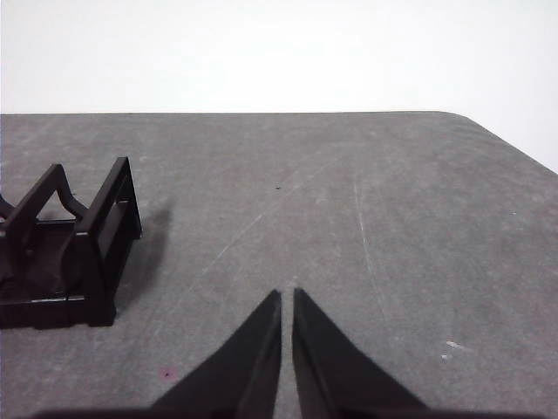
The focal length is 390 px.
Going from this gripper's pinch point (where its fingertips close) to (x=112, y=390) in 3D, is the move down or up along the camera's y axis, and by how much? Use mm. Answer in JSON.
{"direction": "down", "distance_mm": 79}

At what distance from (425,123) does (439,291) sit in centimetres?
45.6

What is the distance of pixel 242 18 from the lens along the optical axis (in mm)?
630

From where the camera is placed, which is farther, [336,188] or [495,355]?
[336,188]

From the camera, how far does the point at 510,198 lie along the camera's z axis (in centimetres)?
45.9

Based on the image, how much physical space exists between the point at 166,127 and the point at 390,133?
1.183 ft

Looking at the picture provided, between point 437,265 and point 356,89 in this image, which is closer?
point 437,265

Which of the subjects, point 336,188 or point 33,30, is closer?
point 336,188

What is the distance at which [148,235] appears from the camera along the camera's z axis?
37.2 cm

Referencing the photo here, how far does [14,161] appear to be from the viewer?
1.634ft

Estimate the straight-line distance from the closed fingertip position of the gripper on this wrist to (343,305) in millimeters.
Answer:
188

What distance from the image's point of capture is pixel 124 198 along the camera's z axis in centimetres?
33.3

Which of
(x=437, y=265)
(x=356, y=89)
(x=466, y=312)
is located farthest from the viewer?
(x=356, y=89)

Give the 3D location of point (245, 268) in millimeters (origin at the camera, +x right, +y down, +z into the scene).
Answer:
(-35, 51, 335)

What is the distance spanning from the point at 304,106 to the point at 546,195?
40.3 centimetres

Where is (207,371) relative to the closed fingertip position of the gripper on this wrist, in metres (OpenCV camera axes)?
(-0.016, 0.002, -0.046)

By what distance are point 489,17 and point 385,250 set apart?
0.533 meters

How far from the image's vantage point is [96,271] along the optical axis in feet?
0.843

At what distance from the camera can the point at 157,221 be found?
0.393m

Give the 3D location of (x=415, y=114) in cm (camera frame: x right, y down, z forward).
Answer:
(24.2, -17.5, 73.9)

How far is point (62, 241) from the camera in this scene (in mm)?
347

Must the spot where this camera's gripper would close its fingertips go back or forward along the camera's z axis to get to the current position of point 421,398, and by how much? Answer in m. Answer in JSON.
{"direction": "forward", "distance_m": 0.112}

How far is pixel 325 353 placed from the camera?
8.2 cm

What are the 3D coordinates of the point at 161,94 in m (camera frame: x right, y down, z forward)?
(-0.213, -0.194, 0.675)

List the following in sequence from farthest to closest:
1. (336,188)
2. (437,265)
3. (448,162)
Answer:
(448,162) → (336,188) → (437,265)

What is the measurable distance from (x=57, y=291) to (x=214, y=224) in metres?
0.153

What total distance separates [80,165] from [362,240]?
36.1cm
